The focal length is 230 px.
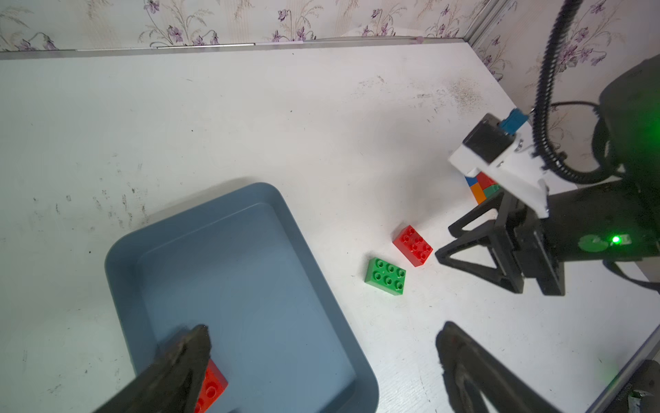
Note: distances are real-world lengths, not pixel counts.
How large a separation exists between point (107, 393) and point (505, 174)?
1.372 ft

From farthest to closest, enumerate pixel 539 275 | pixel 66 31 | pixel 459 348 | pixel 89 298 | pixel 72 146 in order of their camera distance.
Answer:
pixel 66 31 → pixel 72 146 → pixel 89 298 → pixel 539 275 → pixel 459 348

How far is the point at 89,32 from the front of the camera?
362mm

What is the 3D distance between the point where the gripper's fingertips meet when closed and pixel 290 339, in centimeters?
20.7

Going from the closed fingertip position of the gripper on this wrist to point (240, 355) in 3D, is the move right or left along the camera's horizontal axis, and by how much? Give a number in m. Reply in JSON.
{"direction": "left", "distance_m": 0.094}

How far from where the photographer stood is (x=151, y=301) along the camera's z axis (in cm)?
25.4

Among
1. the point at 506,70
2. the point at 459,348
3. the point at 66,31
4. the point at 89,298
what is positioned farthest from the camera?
the point at 506,70

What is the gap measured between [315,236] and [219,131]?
0.210 metres

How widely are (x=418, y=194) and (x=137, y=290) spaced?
40.8 centimetres

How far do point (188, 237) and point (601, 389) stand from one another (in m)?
0.624

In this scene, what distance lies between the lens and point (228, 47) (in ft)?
1.434

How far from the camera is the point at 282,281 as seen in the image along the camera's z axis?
0.294 meters

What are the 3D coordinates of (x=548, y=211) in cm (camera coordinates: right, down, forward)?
(18.9, 0.7, 19.6)

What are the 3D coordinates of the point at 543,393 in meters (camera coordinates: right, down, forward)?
(0.302, 0.247, 0.321)

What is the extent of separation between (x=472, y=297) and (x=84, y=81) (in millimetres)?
647

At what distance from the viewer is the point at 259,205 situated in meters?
0.322

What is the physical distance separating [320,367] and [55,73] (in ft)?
1.710

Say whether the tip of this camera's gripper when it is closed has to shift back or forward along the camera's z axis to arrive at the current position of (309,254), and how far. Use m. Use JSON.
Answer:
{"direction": "forward", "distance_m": 0.188}

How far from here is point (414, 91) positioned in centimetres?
51.1

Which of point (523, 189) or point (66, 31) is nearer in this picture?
point (523, 189)

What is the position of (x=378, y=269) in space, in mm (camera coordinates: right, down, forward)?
(71, 84, 313)

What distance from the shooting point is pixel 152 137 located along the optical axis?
328 millimetres

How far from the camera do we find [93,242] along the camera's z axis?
0.263 metres

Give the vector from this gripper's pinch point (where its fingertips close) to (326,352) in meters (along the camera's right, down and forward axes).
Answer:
(0.000, 0.116, 0.180)

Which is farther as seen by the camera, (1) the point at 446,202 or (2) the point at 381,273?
(1) the point at 446,202

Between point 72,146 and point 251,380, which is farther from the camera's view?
point 72,146

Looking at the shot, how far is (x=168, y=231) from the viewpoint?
0.267 m
